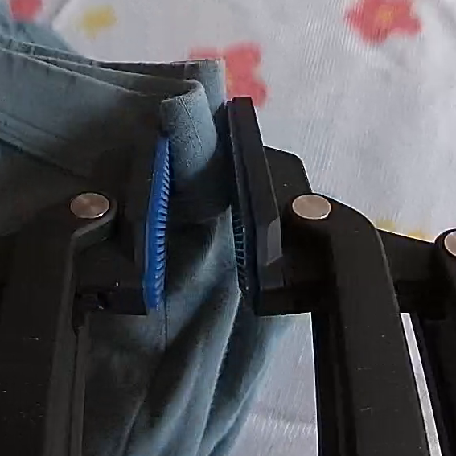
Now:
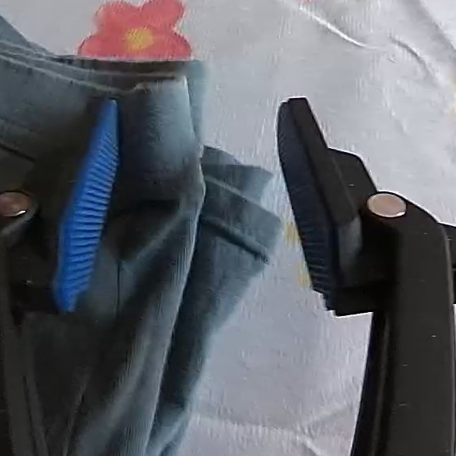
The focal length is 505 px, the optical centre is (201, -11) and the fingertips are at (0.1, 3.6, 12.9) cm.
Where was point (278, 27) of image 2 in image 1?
[346, 70]
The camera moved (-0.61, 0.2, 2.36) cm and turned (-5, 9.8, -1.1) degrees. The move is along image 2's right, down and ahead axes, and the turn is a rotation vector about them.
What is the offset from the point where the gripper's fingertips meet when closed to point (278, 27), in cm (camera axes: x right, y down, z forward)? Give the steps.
Match in image 1: (346, 70)
Lens distortion: too large to triangulate
Estimated depth: about 21.5 cm
Right of the camera = (x - centre x) * depth / focal length = (278 - 201) * 21.5 / 505 = 3.3 cm
Down from the camera = (y - centre y) * depth / focal length = (27 - (-11)) * 21.5 / 505 = 1.6 cm
From the fingertips = (right, down, depth) - fingertips = (3.3, 1.6, 21.5) - (0.1, 3.6, 12.9) = (3.2, -2.0, 8.6) cm
Between the fingers? no
